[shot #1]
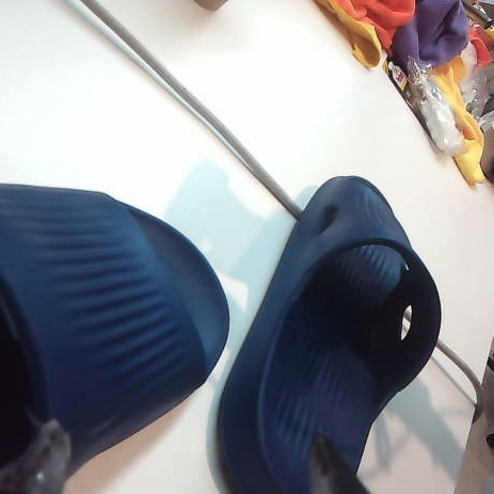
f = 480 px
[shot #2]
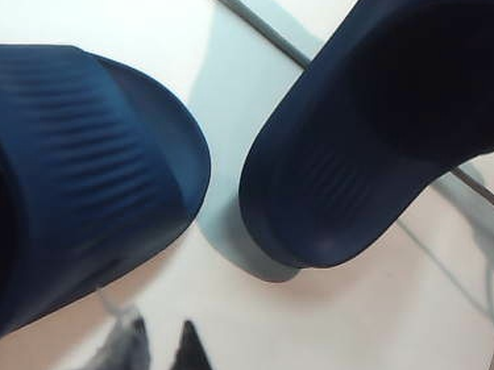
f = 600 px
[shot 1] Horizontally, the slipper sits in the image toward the right.
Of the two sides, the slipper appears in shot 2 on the right.
